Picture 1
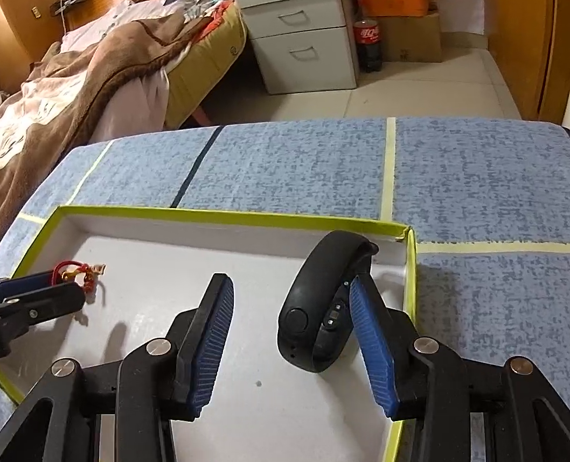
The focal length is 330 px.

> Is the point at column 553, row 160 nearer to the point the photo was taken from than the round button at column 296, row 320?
No
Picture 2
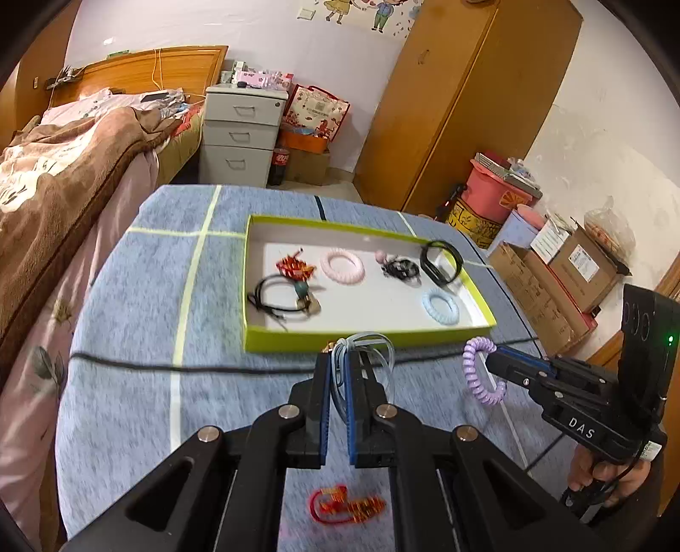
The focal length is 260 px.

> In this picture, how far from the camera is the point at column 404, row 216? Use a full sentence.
The distance from the camera to the point at column 404, row 216 is 18.0in.
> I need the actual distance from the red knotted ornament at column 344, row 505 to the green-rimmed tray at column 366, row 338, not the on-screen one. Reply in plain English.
Straight-line distance, the red knotted ornament at column 344, row 505 to the green-rimmed tray at column 366, row 338: 4.6in.
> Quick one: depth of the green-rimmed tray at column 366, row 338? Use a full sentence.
The estimated depth of the green-rimmed tray at column 366, row 338 from the camera is 5.7in.
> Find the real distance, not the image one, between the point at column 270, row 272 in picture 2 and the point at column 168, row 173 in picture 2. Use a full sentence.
The real-world distance between the point at column 270, row 272 in picture 2 and the point at column 168, row 173 in picture 2 is approximately 34.9in.
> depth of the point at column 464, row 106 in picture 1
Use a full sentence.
The distance between the lens and the point at column 464, row 106 in picture 1 is 39.6in.
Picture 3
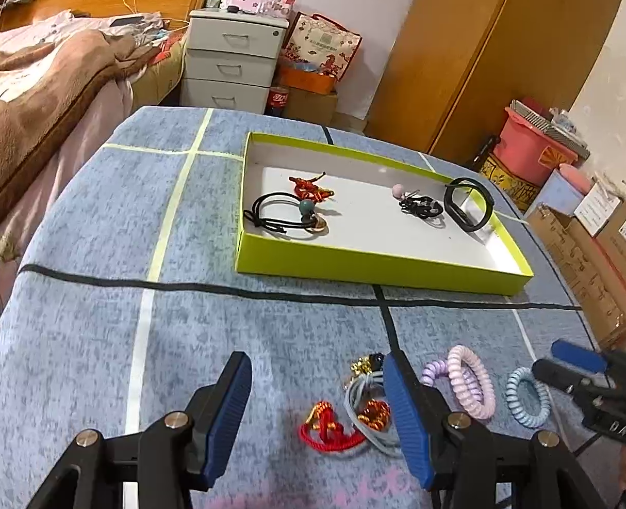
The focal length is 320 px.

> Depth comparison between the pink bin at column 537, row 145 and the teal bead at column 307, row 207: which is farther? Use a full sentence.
Out of the pink bin at column 537, row 145 and the teal bead at column 307, row 207, the one further from the camera is the pink bin.
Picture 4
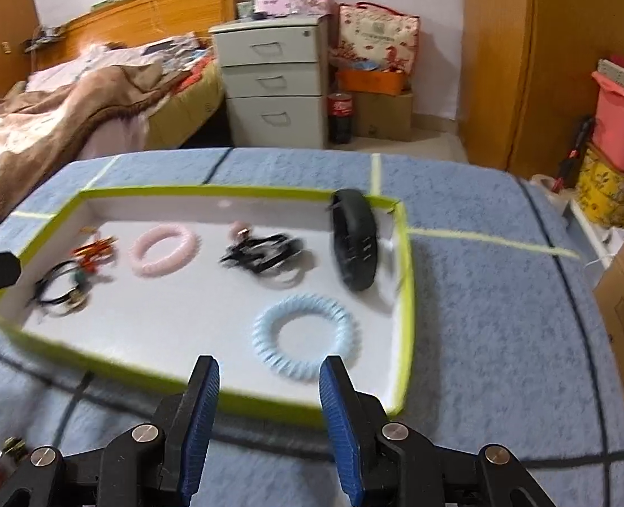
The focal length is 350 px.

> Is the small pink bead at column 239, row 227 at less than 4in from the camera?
No
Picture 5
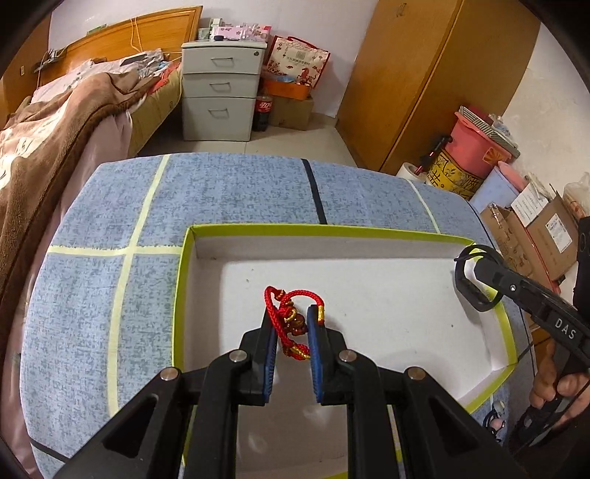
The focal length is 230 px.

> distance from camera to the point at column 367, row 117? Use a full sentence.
From where the picture was taken, the point at column 367, row 117 is about 41.2in away.
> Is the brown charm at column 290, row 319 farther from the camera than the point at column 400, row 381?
Yes
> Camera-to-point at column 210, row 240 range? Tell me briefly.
The point at column 210, row 240 sits 5.4in from the camera.
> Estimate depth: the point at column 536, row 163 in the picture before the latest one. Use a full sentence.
Measured from the camera, the point at column 536, row 163 in the picture before the latest one is 33.4in away.
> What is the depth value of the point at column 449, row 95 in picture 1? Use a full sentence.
Looking through the camera, the point at column 449, row 95 in picture 1 is about 41.8in away.
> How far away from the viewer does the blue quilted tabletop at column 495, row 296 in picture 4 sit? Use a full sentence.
The distance from the camera to the blue quilted tabletop at column 495, row 296 in picture 4 is 8.2in.
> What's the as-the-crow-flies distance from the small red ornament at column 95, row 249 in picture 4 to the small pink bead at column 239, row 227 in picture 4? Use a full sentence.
A straight line from the small red ornament at column 95, row 249 in picture 4 to the small pink bead at column 239, row 227 in picture 4 would be 4.6in long.
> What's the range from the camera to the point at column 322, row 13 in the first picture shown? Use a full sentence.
The point at column 322, row 13 in the first picture shown appears at a camera distance of 38.7in.
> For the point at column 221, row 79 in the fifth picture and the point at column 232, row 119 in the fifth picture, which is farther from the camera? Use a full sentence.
In terms of distance to the camera, between the point at column 221, row 79 in the fifth picture and the point at column 232, row 119 in the fifth picture the larger belongs to the point at column 232, row 119 in the fifth picture.
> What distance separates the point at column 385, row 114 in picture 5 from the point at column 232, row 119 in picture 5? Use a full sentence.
From the point at column 385, row 114 in picture 5 to the point at column 232, row 119 in picture 5 it is 30.6in.
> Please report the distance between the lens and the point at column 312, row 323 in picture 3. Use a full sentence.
Seen from the camera, the point at column 312, row 323 in picture 3 lies at a depth of 7.6in.
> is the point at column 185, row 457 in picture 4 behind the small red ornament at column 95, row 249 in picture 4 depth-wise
No
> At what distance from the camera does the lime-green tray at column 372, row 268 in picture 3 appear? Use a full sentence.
The lime-green tray at column 372, row 268 in picture 3 lies at roughly 8.5in from the camera.
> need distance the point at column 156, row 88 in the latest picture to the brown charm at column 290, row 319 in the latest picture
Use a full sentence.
The actual distance between the point at column 156, row 88 in the latest picture and the brown charm at column 290, row 319 in the latest picture is close to 41.6in.
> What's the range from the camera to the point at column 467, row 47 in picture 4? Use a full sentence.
Relative to the camera, the point at column 467, row 47 in picture 4 sits at a depth of 48.5in.
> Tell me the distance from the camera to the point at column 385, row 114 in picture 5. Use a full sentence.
The range from the camera to the point at column 385, row 114 in picture 5 is 34.5in.
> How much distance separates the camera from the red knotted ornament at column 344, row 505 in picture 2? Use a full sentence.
The estimated depth of the red knotted ornament at column 344, row 505 in picture 2 from the camera is 5.2in.
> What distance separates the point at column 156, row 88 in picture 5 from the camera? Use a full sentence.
Measured from the camera, the point at column 156, row 88 in picture 5 is 25.0in away.
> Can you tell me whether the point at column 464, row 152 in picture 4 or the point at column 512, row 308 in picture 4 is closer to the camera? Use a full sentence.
Between the point at column 464, row 152 in picture 4 and the point at column 512, row 308 in picture 4, the one that comes first in depth is the point at column 512, row 308 in picture 4.
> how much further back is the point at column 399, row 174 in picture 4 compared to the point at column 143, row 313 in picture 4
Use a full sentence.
The difference in camera distance, the point at column 399, row 174 in picture 4 minus the point at column 143, row 313 in picture 4, is 4.5in.
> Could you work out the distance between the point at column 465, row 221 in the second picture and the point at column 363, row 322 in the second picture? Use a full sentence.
From the point at column 465, row 221 in the second picture to the point at column 363, row 322 in the second picture it is 40.8in.
